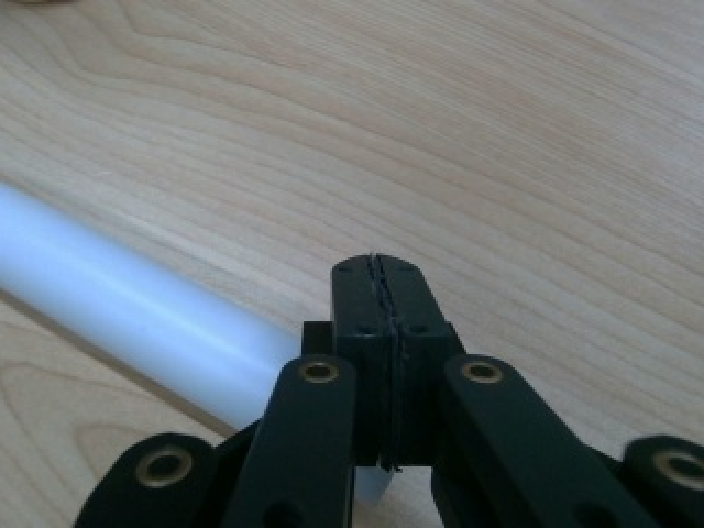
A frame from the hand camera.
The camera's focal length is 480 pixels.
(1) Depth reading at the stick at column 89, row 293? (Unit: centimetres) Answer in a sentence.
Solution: The stick at column 89, row 293 lies at roughly 12.0cm from the camera.
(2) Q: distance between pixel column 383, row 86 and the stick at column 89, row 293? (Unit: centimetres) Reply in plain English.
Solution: Straight-line distance, pixel column 383, row 86 to the stick at column 89, row 293: 11.7cm.
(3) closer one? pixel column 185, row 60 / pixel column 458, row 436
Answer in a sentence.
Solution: Pixel column 185, row 60 and pixel column 458, row 436 differ in depth, and the closer of them is pixel column 458, row 436.
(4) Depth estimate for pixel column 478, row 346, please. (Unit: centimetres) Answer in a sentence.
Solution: The camera is separated from pixel column 478, row 346 by 13.2cm.
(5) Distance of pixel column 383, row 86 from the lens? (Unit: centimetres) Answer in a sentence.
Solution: The distance between the lens and pixel column 383, row 86 is 17.0cm.
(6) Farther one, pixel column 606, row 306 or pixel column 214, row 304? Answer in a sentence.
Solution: Of the pair pixel column 606, row 306 and pixel column 214, row 304, the one farther out is pixel column 606, row 306.
